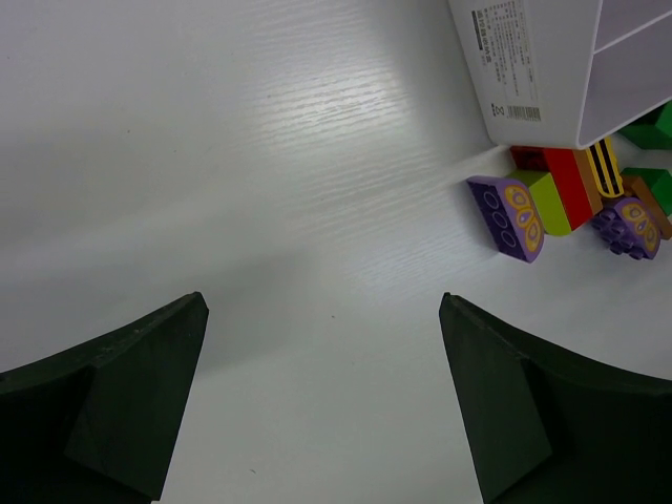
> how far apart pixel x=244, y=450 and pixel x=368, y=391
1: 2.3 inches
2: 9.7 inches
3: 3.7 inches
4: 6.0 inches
3
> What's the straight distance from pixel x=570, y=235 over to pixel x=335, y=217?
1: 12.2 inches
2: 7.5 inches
2
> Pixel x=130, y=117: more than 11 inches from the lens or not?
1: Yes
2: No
2
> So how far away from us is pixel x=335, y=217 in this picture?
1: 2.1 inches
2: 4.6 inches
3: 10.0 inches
3
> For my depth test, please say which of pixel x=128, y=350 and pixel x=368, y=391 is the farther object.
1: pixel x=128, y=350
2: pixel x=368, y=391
2
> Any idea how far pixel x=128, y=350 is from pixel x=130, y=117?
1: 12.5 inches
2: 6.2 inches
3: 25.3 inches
2
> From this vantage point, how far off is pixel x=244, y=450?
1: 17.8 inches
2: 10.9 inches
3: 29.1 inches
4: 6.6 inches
2
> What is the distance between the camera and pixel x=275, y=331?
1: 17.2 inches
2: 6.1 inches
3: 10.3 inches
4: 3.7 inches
3
